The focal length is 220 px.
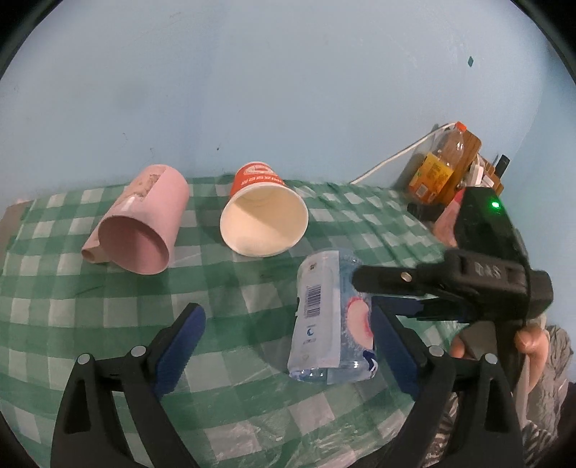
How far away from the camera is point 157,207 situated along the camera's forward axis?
160 mm

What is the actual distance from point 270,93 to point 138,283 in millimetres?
289

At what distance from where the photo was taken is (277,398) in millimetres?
146

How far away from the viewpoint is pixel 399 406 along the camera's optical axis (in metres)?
0.159

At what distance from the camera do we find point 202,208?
0.271 metres

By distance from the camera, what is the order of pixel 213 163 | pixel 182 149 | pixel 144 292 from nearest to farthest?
pixel 144 292 → pixel 182 149 → pixel 213 163

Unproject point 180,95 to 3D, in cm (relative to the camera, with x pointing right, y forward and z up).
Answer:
(-13.5, 21.1, 18.7)

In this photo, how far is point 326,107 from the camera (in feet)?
1.011

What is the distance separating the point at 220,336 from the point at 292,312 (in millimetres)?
74

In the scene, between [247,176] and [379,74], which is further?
[379,74]

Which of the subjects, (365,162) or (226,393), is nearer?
(226,393)

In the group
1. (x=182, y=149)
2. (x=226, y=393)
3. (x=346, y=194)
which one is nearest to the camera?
(x=226, y=393)

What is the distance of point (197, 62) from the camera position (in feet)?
0.610

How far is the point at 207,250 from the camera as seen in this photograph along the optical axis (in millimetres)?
229

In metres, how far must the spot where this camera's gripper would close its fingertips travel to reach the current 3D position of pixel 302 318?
0.039

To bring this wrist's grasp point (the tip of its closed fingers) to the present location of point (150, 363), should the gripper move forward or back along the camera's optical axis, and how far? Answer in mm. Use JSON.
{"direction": "back", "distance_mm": 70}

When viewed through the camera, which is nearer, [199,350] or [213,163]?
[199,350]

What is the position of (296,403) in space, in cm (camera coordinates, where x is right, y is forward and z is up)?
(0.8, 14.7, -13.2)

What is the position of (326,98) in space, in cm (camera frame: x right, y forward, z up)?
(6.3, 29.5, 22.9)

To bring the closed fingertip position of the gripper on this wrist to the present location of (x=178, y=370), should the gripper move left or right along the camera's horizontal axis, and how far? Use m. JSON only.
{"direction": "left", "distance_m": 0.045}

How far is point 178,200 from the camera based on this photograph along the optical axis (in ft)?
0.638

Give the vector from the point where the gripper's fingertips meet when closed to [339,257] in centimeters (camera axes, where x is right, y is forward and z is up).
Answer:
(4.4, 5.0, 2.2)

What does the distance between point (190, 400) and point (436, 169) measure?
0.624 metres

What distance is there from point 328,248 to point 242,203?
5.01 inches

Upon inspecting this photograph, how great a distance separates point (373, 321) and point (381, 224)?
32.3 centimetres

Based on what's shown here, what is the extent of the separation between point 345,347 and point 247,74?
318 millimetres

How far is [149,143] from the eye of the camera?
0.784 ft
